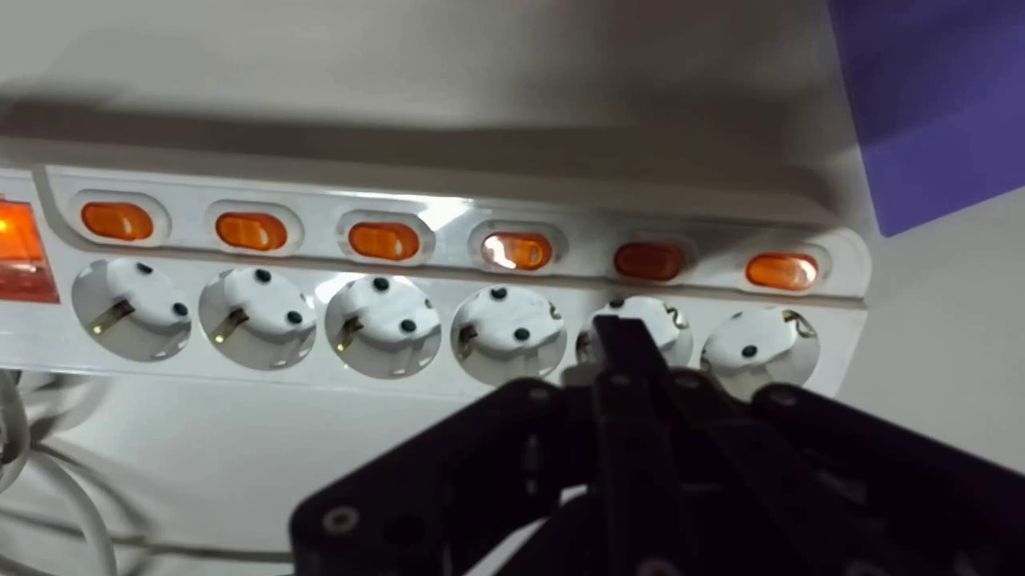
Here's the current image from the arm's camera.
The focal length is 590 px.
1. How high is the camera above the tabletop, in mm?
It's 209 mm up.
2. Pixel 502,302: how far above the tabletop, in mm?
Its height is 23 mm.
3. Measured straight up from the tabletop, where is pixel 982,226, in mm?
Its height is 0 mm.
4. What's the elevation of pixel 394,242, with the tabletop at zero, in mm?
Its height is 38 mm.
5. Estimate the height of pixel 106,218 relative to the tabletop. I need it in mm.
It's 38 mm up.
